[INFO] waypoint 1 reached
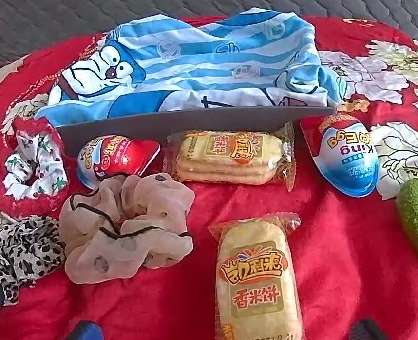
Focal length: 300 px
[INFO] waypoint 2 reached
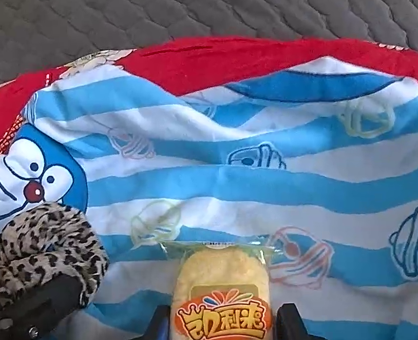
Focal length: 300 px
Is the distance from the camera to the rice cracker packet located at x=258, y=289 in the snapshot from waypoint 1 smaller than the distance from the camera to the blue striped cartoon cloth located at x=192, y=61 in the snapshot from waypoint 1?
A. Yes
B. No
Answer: A.
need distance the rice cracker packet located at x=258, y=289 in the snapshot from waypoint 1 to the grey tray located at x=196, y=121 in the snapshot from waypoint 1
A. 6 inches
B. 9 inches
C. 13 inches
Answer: A.
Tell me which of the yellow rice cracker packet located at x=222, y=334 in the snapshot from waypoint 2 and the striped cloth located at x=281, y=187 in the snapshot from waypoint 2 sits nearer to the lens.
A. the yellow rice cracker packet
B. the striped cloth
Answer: A.
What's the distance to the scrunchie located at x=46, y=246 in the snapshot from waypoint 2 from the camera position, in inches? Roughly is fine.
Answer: 5 inches
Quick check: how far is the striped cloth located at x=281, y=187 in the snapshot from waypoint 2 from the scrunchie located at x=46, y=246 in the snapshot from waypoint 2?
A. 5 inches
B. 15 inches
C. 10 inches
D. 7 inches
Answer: A.
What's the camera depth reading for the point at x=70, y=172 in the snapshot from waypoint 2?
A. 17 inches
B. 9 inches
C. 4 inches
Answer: B.
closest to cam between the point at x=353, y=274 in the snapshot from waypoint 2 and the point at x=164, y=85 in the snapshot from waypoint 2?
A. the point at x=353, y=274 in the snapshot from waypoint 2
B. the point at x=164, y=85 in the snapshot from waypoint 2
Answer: A.
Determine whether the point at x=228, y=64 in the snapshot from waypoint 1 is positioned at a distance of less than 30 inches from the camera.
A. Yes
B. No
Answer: A.
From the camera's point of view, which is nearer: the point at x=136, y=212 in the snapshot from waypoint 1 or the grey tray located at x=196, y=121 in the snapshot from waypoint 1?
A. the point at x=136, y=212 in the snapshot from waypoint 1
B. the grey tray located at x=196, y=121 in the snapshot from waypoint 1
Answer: A.
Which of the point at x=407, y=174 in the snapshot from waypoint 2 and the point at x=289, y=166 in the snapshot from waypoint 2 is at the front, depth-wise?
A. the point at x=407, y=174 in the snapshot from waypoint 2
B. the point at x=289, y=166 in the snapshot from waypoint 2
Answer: A.
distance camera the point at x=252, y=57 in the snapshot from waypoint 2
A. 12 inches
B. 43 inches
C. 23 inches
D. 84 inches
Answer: A.
